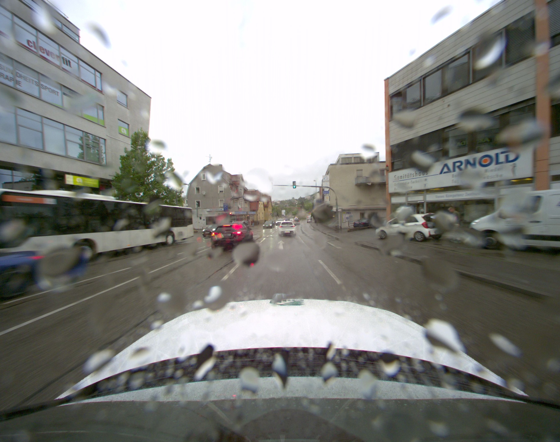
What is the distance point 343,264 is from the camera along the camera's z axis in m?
6.95

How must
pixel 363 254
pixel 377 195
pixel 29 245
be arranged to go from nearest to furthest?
pixel 29 245, pixel 363 254, pixel 377 195

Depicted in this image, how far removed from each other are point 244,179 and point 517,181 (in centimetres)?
4564

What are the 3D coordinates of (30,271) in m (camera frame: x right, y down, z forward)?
(-6.05, 1.22, 4.99)

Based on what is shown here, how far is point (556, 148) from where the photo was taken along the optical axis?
872cm

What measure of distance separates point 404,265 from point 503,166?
8510 mm

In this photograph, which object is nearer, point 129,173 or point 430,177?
point 430,177

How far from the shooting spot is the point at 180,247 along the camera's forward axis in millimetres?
13739

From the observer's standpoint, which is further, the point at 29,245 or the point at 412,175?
the point at 412,175

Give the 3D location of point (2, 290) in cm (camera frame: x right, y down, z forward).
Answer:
(-604, 149, 450)

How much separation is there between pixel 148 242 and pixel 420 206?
60.7 ft

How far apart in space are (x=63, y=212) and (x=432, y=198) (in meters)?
18.7

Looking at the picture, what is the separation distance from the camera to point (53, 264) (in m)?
5.37

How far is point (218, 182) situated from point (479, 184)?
40683 mm

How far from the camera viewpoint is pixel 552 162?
28.9ft

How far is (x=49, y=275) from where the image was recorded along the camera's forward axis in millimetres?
5325

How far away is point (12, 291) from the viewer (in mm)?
4647

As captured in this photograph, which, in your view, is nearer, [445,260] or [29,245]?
[29,245]

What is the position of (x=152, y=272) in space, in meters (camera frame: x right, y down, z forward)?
(-4.12, 1.64, 6.60)

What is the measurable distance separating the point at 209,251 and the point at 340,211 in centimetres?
2160

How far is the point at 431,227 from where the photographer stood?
11130 mm

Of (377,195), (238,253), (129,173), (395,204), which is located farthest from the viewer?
(377,195)

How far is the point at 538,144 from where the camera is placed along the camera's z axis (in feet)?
30.0
